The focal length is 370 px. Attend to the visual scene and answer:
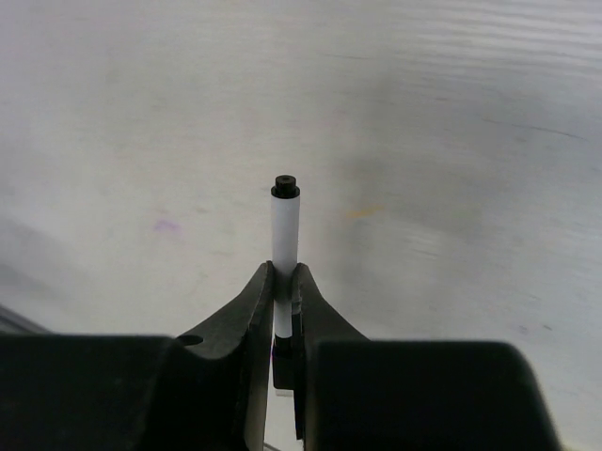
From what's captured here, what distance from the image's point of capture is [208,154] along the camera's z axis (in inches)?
9.37

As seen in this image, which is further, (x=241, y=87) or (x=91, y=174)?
(x=91, y=174)

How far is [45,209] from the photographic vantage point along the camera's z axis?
344 millimetres

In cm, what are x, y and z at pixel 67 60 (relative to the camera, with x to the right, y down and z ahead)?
(-16.9, -12.3, 26.2)

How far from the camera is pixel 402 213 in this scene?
197mm

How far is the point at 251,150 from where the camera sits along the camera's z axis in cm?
22.3

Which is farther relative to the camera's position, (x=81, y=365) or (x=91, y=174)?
(x=91, y=174)

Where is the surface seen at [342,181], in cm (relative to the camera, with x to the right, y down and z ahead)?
(2.3, -2.7, 20.4)

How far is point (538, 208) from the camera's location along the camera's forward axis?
167 millimetres

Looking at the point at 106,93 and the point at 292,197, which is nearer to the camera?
the point at 292,197

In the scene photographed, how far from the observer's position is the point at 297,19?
18.3cm

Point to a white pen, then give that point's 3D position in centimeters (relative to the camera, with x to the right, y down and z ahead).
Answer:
(285,230), at (-0.6, 0.0, 13.0)

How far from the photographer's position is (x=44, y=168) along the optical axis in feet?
1.05

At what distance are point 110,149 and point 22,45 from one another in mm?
104

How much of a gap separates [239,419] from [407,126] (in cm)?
15.4

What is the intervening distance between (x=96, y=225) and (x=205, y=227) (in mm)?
123

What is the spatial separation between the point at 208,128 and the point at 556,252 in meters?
0.20

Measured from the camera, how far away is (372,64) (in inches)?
6.93
